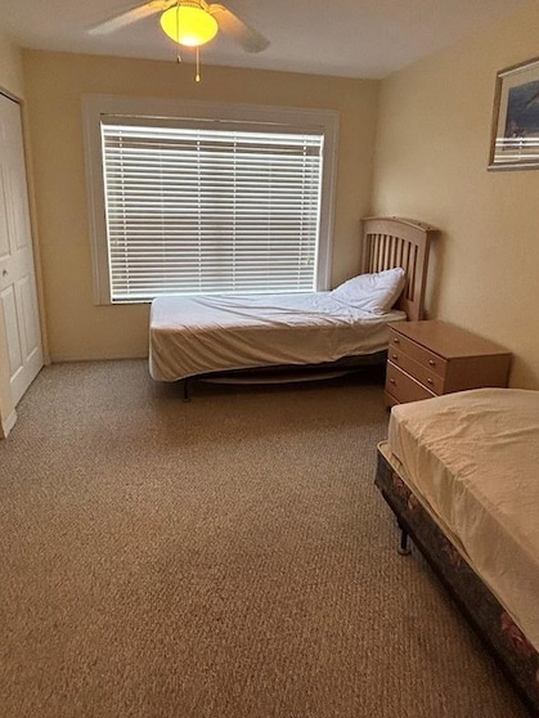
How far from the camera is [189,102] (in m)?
3.42

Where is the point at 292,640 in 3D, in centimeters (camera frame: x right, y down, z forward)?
(8, 96, 169)

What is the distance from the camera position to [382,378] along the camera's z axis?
12.3 feet

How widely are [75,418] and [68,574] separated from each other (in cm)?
132

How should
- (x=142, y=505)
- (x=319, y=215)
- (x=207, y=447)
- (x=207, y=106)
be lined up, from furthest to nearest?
(x=319, y=215)
(x=207, y=106)
(x=207, y=447)
(x=142, y=505)

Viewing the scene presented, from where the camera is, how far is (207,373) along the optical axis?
10.8ft

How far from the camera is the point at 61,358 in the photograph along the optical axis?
12.9ft

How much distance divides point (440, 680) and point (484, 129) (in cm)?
280

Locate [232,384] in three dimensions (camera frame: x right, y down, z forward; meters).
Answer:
(-0.30, 0.16, 3.49)

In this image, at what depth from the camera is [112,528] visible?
2154 mm

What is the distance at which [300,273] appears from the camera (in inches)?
168

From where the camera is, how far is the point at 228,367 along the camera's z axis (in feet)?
10.6

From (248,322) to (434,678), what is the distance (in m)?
2.21

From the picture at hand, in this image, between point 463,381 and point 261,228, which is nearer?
point 463,381

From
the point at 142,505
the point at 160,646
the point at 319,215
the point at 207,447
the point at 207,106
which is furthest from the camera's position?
the point at 319,215

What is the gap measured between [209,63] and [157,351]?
241cm

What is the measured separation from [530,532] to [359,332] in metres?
2.12

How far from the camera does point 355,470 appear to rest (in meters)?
2.60

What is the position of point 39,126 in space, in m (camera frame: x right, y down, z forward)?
(-1.83, -1.86, 3.23)

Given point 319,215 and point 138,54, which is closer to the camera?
point 138,54

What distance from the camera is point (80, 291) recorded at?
12.5 feet

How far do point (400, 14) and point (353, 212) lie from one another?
189cm

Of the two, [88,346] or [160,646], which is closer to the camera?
[160,646]
